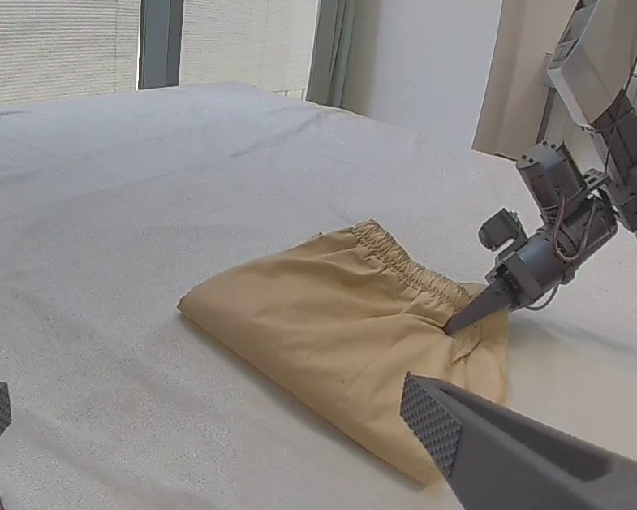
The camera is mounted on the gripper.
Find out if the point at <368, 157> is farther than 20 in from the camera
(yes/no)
Yes

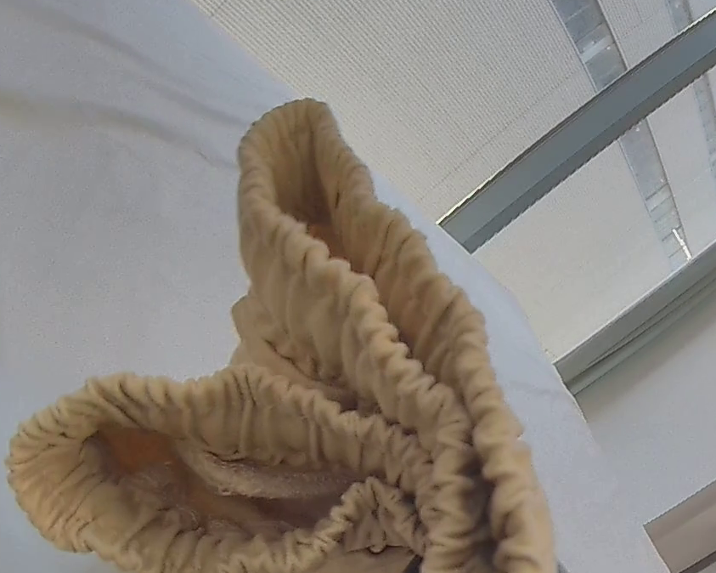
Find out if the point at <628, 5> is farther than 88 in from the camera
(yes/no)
No

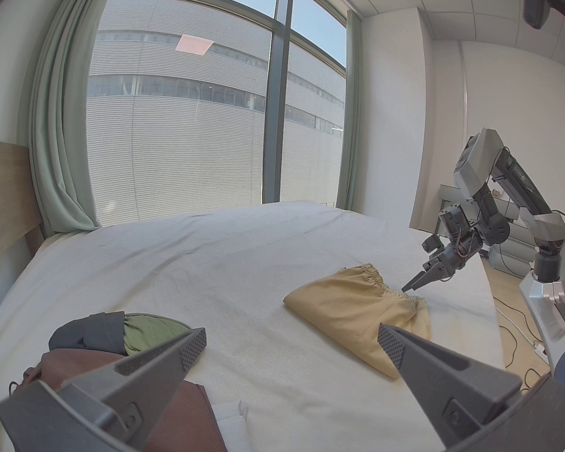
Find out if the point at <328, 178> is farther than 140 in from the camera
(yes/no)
No

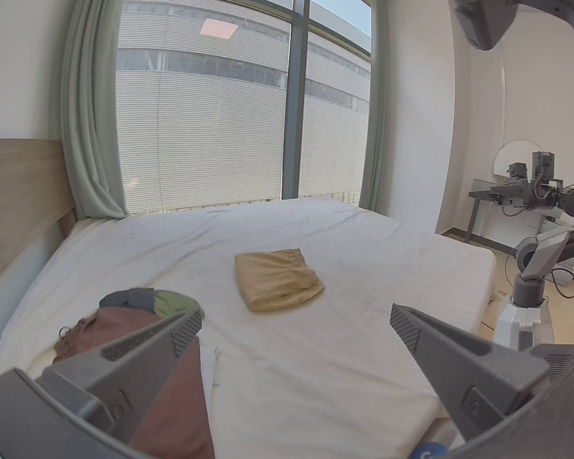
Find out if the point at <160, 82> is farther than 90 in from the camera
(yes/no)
No

